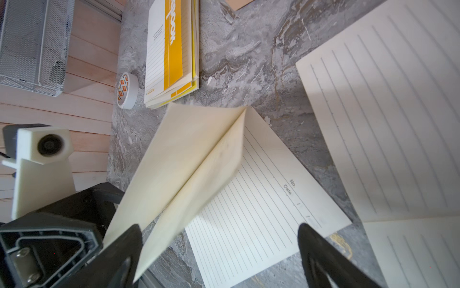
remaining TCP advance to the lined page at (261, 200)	0.07 m
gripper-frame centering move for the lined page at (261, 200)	0.04 m right; 0.05 m down
